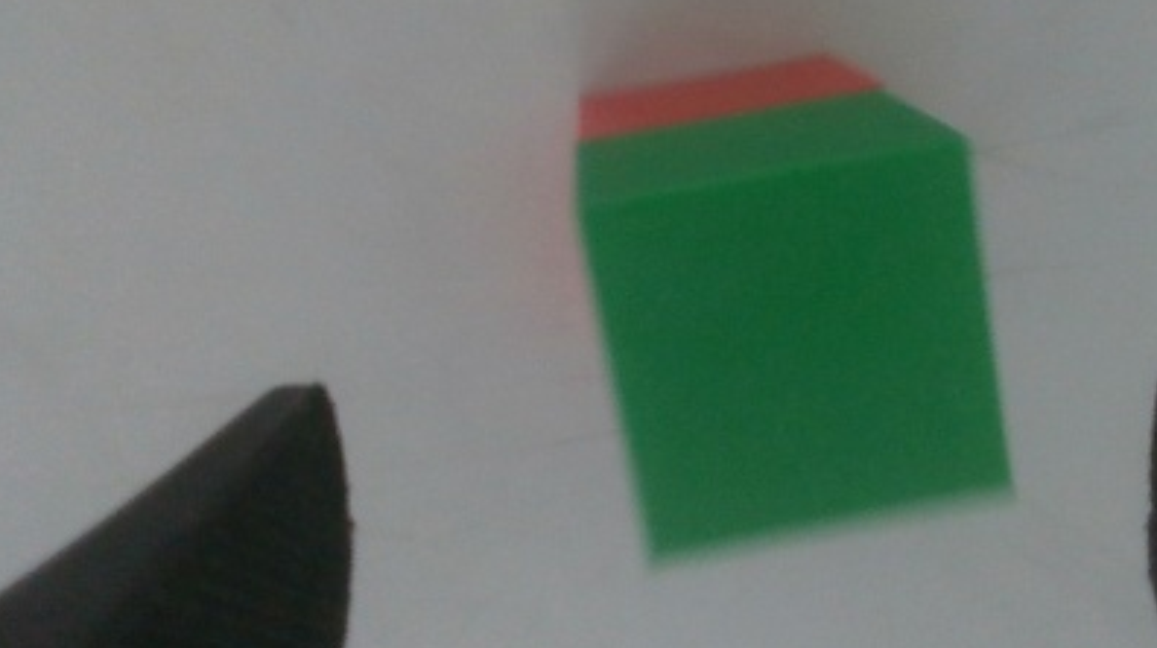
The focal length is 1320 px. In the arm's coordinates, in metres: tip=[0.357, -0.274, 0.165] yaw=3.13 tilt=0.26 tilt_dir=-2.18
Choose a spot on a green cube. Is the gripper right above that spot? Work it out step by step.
Green cube: pixel (781, 237)
Spot straight below the gripper: (721, 387)
Gap right in the image: about 0.007 m
Gap up in the image: about 0.017 m
Image right, in the arm's axes = (cos(yaw), sin(yaw)) = (cos(3.13), sin(3.13)) = (-1.000, 0.012)
Image up, in the arm's axes = (-sin(yaw), cos(yaw)) = (-0.012, -1.000)
Move = gap right * image right + gap up * image up = 0.007 * (-1.000, 0.012) + 0.017 * (-0.012, -1.000) = (-0.007, -0.017) m
Goal = tip + move = (0.357, -0.274) + (-0.007, -0.017) = (0.350, -0.291) m
Length of the move = sqrt((-0.007)^2 + (-0.017)^2) = 0.018 m
Lined up (within 0.02 m)? 0.018 < 0.02, so yes
